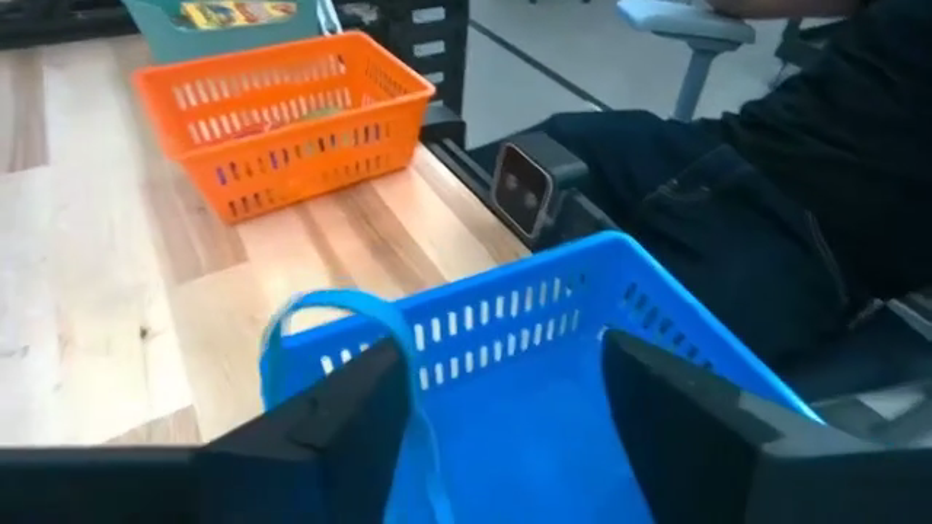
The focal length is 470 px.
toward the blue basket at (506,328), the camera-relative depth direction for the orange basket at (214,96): closer
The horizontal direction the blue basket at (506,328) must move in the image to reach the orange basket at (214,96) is left.
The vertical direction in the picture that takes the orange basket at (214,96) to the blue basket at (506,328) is down.
